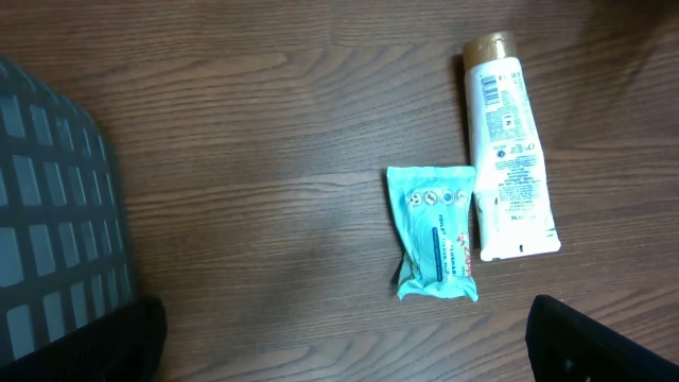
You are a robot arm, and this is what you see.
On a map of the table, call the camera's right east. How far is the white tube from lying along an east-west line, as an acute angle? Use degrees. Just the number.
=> 83
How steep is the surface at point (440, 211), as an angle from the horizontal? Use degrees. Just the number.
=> 11
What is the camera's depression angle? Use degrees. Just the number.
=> 84
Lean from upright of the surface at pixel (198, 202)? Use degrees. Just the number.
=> 90
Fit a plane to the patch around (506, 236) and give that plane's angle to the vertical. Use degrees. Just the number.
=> 68
